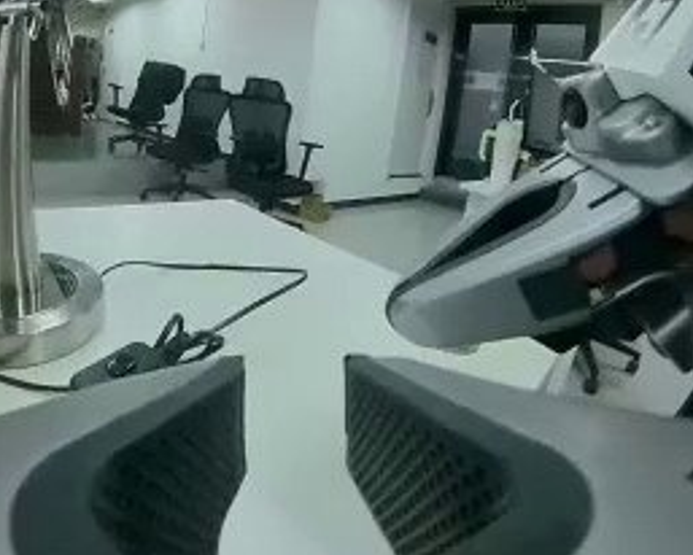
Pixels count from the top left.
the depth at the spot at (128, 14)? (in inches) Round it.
152 in.
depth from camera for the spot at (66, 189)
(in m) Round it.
2.93 m.
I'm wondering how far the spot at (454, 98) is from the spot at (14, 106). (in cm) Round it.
502 cm.
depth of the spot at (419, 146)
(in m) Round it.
4.50 m.
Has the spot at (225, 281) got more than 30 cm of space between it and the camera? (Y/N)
Y.
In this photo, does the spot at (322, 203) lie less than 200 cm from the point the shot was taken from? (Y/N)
N.
